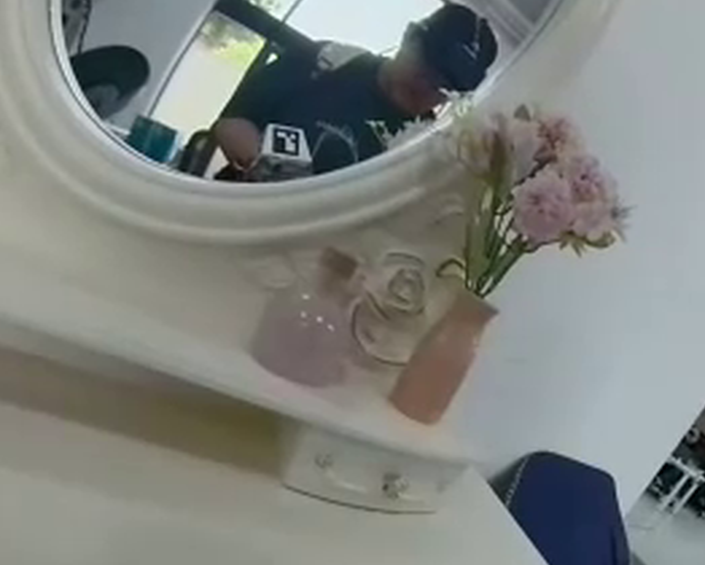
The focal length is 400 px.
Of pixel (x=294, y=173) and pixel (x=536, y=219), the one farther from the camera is pixel (x=294, y=173).
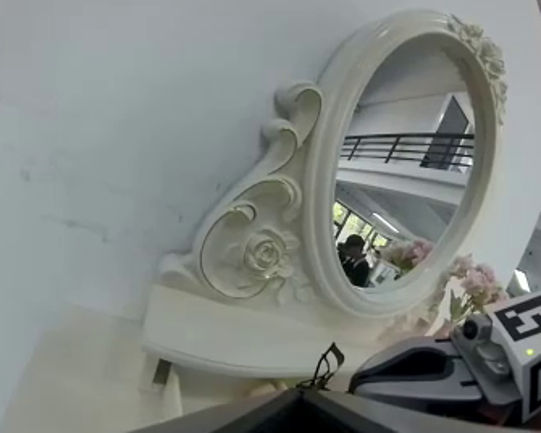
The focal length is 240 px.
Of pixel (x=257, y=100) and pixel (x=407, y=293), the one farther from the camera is pixel (x=407, y=293).
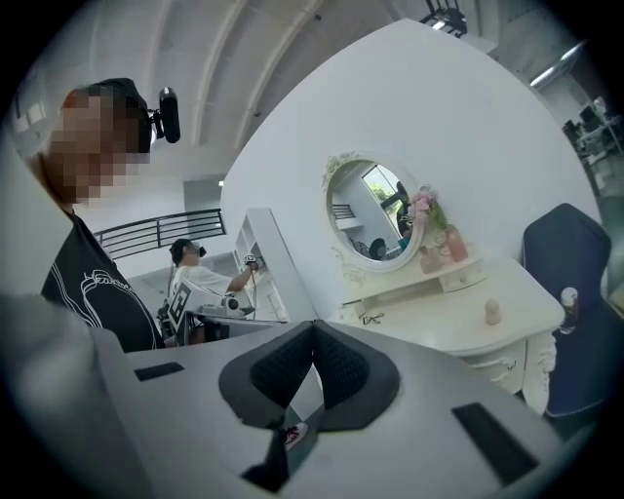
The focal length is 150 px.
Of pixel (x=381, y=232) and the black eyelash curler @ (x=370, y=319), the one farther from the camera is pixel (x=381, y=232).
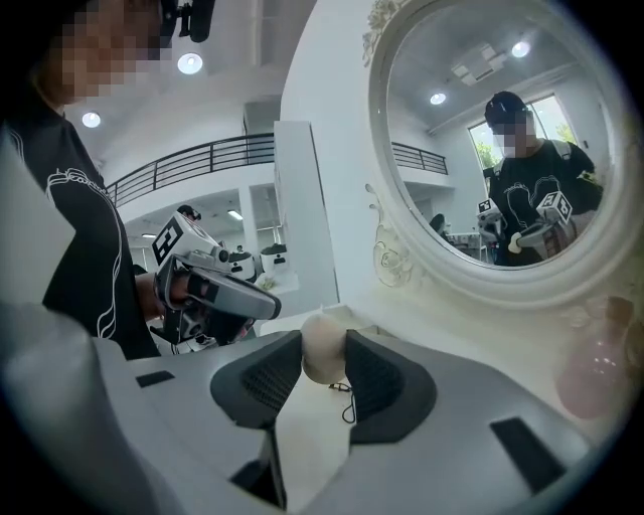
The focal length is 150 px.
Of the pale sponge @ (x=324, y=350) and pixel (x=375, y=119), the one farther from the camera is pixel (x=375, y=119).
